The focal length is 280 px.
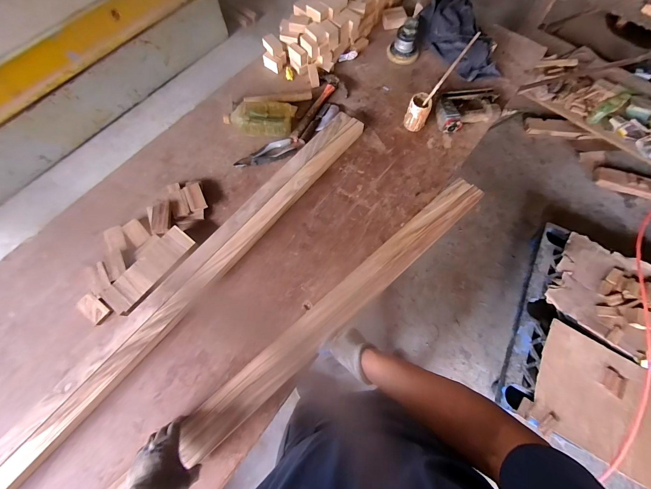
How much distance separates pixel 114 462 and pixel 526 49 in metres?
1.739

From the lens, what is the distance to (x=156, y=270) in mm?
714

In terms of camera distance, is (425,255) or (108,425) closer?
(108,425)

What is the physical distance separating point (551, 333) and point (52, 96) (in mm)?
2762

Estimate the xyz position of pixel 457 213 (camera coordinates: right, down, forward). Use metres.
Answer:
(0.365, -0.087, 0.764)

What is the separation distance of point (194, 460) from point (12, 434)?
1.260 feet

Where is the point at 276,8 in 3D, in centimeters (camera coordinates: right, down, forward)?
(-37.3, -180.0, 211.2)

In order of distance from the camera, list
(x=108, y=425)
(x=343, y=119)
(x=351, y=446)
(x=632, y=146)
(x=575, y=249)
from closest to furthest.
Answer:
(x=351, y=446) < (x=108, y=425) < (x=343, y=119) < (x=575, y=249) < (x=632, y=146)

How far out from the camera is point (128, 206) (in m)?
0.803

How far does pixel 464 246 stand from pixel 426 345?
0.621 metres

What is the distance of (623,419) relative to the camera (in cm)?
115.4

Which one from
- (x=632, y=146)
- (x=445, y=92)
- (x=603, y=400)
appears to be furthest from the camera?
(x=632, y=146)

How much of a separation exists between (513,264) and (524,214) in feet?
1.066

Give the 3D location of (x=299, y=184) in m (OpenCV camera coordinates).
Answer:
(-0.075, -0.173, 0.791)

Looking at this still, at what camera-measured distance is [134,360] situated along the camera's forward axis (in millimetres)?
644

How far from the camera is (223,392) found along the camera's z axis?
23.93 inches

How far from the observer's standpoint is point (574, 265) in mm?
1384

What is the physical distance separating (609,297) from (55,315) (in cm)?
213.1

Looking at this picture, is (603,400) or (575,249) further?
(575,249)

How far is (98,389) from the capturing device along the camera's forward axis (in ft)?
2.023

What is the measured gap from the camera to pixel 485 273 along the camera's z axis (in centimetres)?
154.5

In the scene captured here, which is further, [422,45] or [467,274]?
[467,274]

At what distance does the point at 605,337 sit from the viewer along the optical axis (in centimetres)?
124.4
